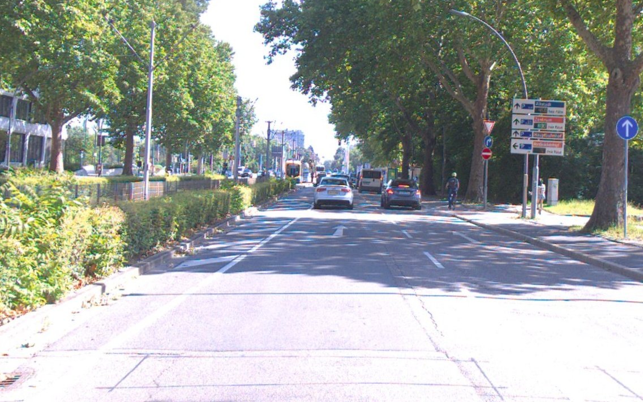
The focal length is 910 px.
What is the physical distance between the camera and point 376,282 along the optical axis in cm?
1409

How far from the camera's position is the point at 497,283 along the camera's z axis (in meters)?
15.1

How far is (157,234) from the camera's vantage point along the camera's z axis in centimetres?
1692

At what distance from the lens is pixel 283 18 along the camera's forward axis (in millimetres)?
53428

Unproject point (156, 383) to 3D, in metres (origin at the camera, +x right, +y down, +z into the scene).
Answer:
(-1.31, 1.38, 7.38)

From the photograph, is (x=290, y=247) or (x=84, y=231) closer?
(x=84, y=231)

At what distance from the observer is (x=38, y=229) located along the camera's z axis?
954 centimetres

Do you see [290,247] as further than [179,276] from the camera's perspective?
Yes

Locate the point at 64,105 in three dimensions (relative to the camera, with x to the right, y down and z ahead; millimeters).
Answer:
(-19435, -6938, 70012)

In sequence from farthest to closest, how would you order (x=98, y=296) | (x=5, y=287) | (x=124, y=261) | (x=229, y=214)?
(x=229, y=214) > (x=124, y=261) > (x=98, y=296) > (x=5, y=287)

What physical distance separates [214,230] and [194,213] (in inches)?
172

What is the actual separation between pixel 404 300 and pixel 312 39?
38510 mm

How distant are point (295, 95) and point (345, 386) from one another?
47540 mm

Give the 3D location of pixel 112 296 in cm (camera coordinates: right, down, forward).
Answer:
(-274, 119, 1218)

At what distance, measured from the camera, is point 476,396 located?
6778 millimetres

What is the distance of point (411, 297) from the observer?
12.5 m

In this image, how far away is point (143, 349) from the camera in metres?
8.65

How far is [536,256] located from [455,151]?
5139 centimetres

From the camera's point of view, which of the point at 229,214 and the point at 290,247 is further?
the point at 229,214

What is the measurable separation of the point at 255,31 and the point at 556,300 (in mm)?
41507

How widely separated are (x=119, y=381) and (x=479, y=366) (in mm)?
3051

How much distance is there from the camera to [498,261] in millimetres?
19452

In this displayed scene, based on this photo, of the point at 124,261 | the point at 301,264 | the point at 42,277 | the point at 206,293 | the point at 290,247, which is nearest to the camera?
the point at 42,277
